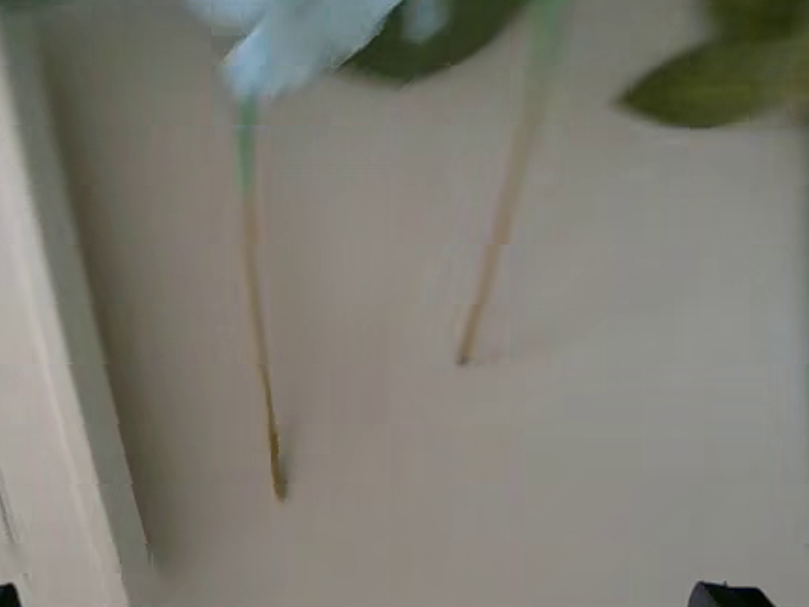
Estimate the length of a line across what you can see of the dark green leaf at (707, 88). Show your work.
Actual span ~ 3.3 cm
Edge pixels: (707, 43), (707, 127)
Apparent span = 127 - 43 = 84 px
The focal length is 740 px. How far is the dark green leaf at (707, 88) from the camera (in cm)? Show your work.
Depth = focal length * actual span / apparent span = 740 * 3.3 / 84 = 29.1 cm
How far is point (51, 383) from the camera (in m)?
0.306
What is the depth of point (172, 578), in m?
0.360
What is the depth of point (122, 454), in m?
0.322
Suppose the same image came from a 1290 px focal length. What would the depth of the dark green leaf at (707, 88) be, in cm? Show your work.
Depth = focal length * actual span / apparent span = 1290 * 3.3 / 84 = 50.7 cm
